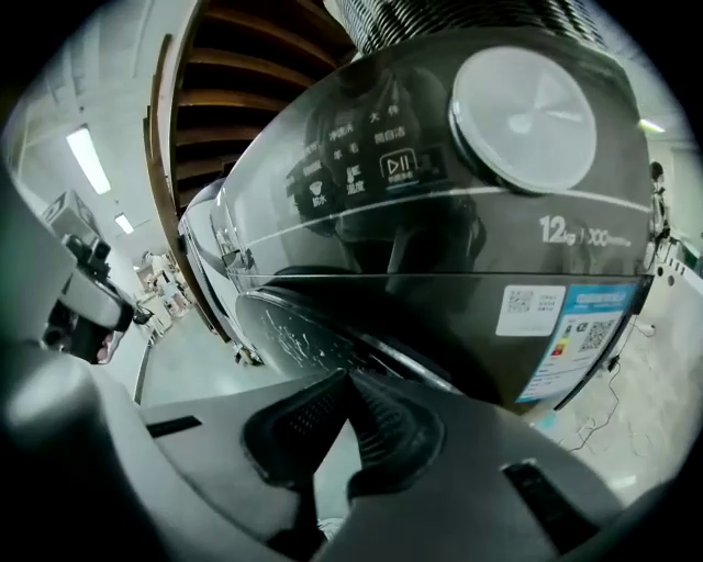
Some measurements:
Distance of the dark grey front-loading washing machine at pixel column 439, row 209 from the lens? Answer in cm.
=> 6.9 cm
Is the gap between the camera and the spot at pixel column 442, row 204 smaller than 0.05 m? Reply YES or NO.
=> NO
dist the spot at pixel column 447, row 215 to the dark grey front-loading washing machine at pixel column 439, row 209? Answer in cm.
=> 0.5 cm
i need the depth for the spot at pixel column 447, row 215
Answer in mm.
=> 69 mm
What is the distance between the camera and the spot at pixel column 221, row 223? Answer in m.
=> 0.219 m
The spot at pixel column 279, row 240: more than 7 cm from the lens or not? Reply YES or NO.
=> YES
